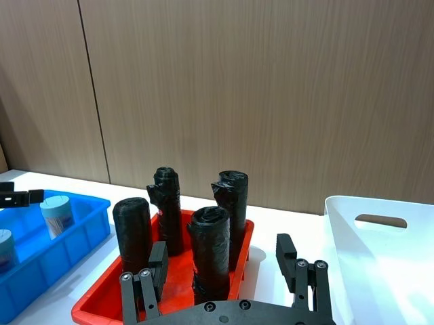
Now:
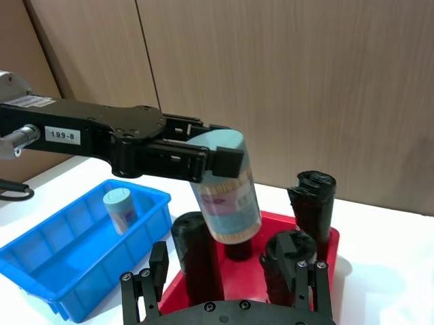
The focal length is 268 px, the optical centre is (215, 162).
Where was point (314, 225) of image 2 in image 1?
[233, 213]
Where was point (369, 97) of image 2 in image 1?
[275, 121]
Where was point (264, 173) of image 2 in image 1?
[197, 186]
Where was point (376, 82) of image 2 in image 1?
[278, 110]
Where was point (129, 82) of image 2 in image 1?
[71, 101]
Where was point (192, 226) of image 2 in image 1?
[131, 207]
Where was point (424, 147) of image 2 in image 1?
[314, 160]
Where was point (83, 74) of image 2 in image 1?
[20, 90]
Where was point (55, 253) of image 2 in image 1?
out of view
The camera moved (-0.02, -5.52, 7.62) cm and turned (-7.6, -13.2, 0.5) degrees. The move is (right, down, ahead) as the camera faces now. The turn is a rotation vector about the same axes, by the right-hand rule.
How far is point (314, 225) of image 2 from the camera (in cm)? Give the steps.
In image 1: (233, 213)
Lens distortion: small
Corrected for the turn = (233, 213) rotated by (7.6, 13.2, -0.5) degrees = (297, 178)
Parallax in y = 178 − 225 = -47 px
Pixels from centre = 178 − 162 = 16 px
Depth = (focal length × move down − pixels from centre × move ahead) ÷ parallax = (268 × (-5.52) − 16 × 7.62) ÷ (-47) = (-1479.36 − 121.92) ÷ (-47) = -1601.28 ÷ (-47) = 34.1 cm
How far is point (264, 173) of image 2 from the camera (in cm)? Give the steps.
In image 1: (197, 186)
Lens distortion: small
Corrected for the turn = (197, 186) rotated by (7.6, 13.2, -0.5) degrees = (259, 150)
Parallax in y = 150 − 173 = -23 px
Pixels from centre = 150 − 162 = -12 px
Depth = (focal length × move down − pixels from centre × move ahead) ÷ parallax = (268 × (-5.52) − (-12) × 7.62) ÷ (-23) = (-1479.36 − (-91.44)) ÷ (-23) = -1387.92 ÷ (-23) = 60.3 cm
